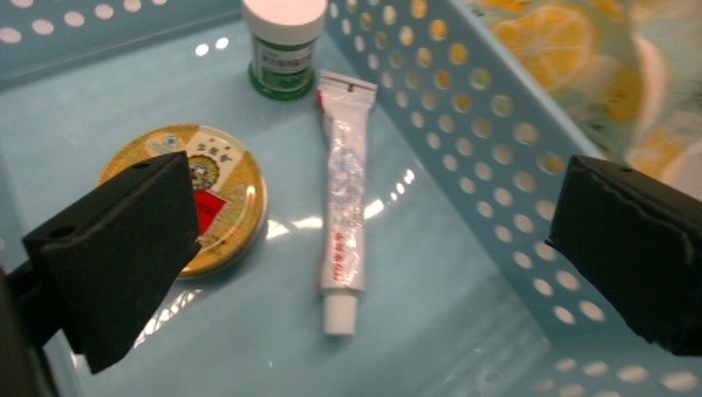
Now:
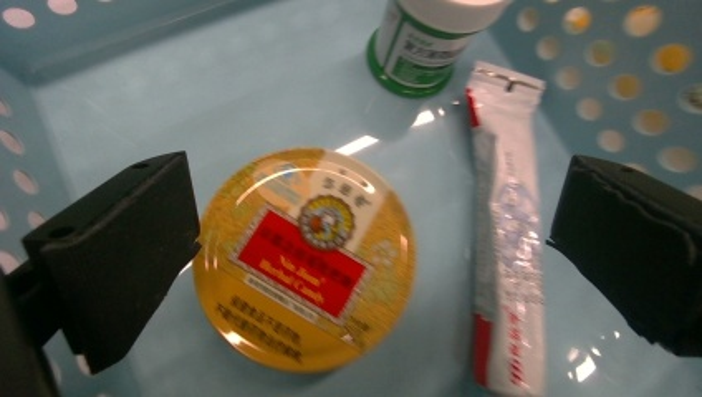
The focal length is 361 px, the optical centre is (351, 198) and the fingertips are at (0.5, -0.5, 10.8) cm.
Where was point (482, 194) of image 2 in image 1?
[326, 159]
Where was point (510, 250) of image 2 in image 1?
[339, 192]
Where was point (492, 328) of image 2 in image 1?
[325, 244]
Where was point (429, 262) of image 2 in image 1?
[289, 209]
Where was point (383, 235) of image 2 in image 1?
[239, 180]
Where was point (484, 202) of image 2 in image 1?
[327, 165]
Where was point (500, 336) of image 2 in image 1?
[328, 249]
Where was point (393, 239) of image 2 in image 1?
[247, 182]
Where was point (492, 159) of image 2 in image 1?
[331, 133]
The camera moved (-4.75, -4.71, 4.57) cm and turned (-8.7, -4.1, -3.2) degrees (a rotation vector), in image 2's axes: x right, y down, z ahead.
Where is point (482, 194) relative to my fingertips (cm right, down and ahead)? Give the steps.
Match in image 1: (326, 159)
Lens distortion: small
With the camera's turn undone = (326, 159) rotated by (8.7, 4.1, 3.2) degrees = (355, 102)
Shift in x = 355 - 482 = -127 px
Pixels from centre = 355 - 351 = 4 px
Depth = (focal length * move right - pixels from centre * move ahead) / shift = (361 * (-4.75) - 4 * 4.57) / (-127) = (-1714.75 - 18.28) / (-127) = -1733.03 / (-127) = 13.6 cm
Right of the camera = (x - centre x) * depth / focal length = (482 - 351) * 13.6 / 361 = 4.9 cm
Down from the camera = (y - centre y) * depth / focal length = (194 - 198) * 13.6 / 361 = -0.2 cm
From the fingertips = (right, down, depth) - fingertips = (4.9, -0.2, 13.6) - (0.5, -0.5, 10.8) = (4.4, 0.3, 2.8) cm
Is that point where the fingertips would close? no
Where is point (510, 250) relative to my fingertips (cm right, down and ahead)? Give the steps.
Match in image 1: (339, 192)
Lens distortion: small
With the camera's turn undone = (339, 192) rotated by (8.7, 4.1, 3.2) degrees = (367, 137)
Shift in x = 367 - 510 = -143 px
Pixels from centre = 367 - 351 = 16 px
Depth = (focal length * move right - pixels from centre * move ahead) / shift = (361 * (-4.75) - 16 * 4.57) / (-143) = (-1714.75 - 73.12) / (-143) = -1787.87 / (-143) = 12.5 cm
Right of the camera = (x - centre x) * depth / focal length = (510 - 351) * 12.5 / 361 = 5.5 cm
Down from the camera = (y - centre y) * depth / focal length = (250 - 198) * 12.5 / 361 = 1.8 cm
From the fingertips = (right, down, depth) - fingertips = (5.5, 1.8, 12.5) - (0.5, -0.5, 10.8) = (5.0, 2.3, 1.7) cm
Is that point where the fingertips would close? no
